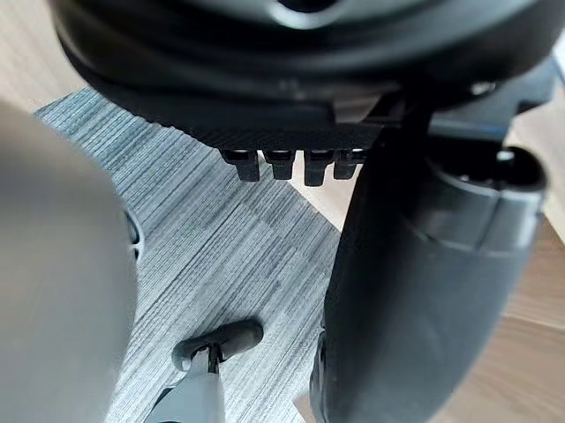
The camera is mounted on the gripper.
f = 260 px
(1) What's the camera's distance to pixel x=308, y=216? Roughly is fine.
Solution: 26 inches
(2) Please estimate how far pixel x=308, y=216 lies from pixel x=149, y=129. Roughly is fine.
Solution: 15 inches
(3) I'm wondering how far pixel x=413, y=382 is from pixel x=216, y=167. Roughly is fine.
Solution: 23 inches
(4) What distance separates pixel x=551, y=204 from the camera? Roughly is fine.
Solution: 12 inches
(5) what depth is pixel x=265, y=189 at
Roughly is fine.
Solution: 24 inches
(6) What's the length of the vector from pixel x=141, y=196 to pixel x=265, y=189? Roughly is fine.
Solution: 10 inches
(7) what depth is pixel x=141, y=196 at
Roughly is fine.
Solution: 20 inches
